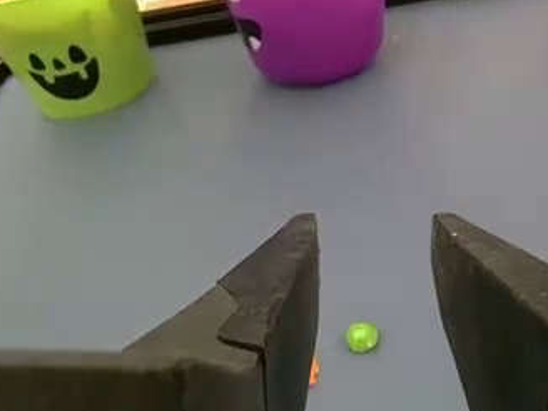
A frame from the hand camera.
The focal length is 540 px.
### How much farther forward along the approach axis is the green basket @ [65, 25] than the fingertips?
34.2 cm

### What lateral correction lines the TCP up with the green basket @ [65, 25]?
21.9 cm to the left

